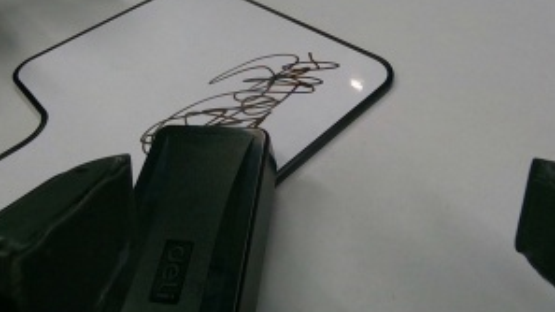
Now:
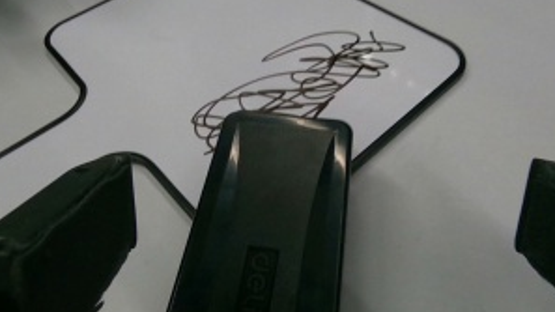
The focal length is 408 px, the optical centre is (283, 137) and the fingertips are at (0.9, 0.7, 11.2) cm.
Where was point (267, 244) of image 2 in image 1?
[184, 238]
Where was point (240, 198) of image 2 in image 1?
[163, 200]
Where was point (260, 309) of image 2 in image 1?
[172, 294]
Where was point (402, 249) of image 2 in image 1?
[324, 244]
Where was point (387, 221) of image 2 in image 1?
[312, 220]
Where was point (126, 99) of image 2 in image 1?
[82, 124]
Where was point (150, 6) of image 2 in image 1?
[113, 40]
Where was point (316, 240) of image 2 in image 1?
[227, 231]
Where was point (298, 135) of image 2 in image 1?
[220, 143]
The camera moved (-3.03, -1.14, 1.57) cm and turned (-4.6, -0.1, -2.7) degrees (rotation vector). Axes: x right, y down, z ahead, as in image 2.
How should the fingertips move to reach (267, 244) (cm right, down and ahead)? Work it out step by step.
Same point in image 1: (184, 238)
Lens distortion: small
Without the rotation = (184, 238) rotated by (4.6, 0.1, 2.7) degrees = (183, 199)
Shift in x = 183 - 267 = -84 px
Pixels from centre = 183 - 283 = -100 px
Depth = (focal length · move right - pixels from centre · move ahead) / shift = (408 · (-3.03) - (-100) · 1.57) / (-84) = (-1236.24 - (-157)) / (-84) = -1079.24 / (-84) = 12.8 cm
Right of the camera = (x - centre x) · depth / focal length = (267 - 283) · 12.8 / 408 = -0.5 cm
Down from the camera = (y - centre y) · depth / focal length = (244 - 137) · 12.8 / 408 = 3.4 cm
From the fingertips = (right, down, depth) - fingertips = (-0.5, 3.4, 12.8) - (0.9, 0.7, 11.2) = (-1.4, 2.7, 1.6) cm
Is that point where the fingertips would close? no
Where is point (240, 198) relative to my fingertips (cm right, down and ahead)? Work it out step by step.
Same point in image 1: (163, 200)
Lens distortion: small
Without the rotation = (163, 200) rotated by (4.6, 0.1, 2.7) degrees = (163, 161)
Shift in x = 163 - 240 = -77 px
Pixels from centre = 163 - 283 = -120 px
Depth = (focal length · move right - pixels from centre · move ahead) / shift = (408 · (-3.03) - (-120) · 1.57) / (-77) = (-1236.24 - (-188.4)) / (-77) = -1047.84 / (-77) = 13.6 cm
Right of the camera = (x - centre x) · depth / focal length = (240 - 283) · 13.6 / 408 = -1.4 cm
Down from the camera = (y - centre y) · depth / focal length = (198 - 137) · 13.6 / 408 = 2.0 cm
From the fingertips = (right, down, depth) - fingertips = (-1.4, 2.0, 13.6) - (0.9, 0.7, 11.2) = (-2.3, 1.3, 2.4) cm
Is that point where the fingertips would close? no
